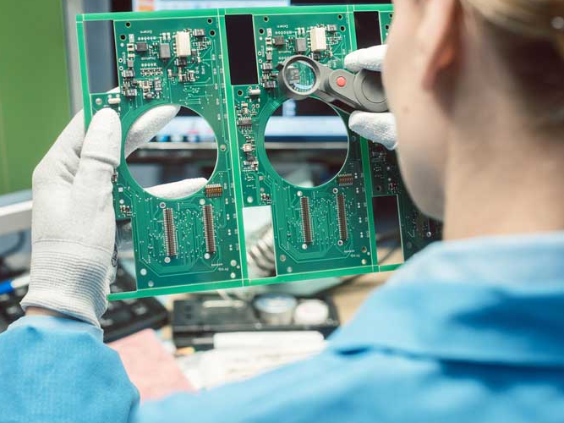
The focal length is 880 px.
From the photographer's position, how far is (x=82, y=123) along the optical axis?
0.85 meters

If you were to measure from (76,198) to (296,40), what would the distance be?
28 centimetres

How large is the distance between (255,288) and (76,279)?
1.46ft

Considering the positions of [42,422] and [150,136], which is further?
[150,136]

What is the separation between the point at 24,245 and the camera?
129cm

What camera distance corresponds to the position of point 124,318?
1.11 m

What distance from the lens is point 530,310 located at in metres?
0.51

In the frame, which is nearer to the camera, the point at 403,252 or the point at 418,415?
the point at 418,415

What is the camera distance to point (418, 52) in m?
0.57

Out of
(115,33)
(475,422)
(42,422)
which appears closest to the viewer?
(475,422)

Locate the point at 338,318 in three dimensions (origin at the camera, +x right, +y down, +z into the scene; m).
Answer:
(0.07, 0.14, 1.15)

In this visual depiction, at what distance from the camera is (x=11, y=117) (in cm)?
112

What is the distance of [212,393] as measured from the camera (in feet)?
1.88

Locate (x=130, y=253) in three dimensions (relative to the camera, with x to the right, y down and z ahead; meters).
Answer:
(-0.15, 0.04, 0.89)

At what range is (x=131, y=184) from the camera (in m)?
0.86

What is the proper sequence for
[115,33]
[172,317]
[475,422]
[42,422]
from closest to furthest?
[475,422], [42,422], [115,33], [172,317]

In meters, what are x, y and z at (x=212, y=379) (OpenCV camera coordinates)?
(-0.08, 0.19, 1.02)

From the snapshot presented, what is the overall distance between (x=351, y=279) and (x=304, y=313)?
138 mm

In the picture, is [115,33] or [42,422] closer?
[42,422]

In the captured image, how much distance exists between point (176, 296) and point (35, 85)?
0.34 m

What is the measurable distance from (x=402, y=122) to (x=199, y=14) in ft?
1.15

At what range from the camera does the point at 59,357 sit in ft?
2.45

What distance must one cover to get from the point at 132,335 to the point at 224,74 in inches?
15.1
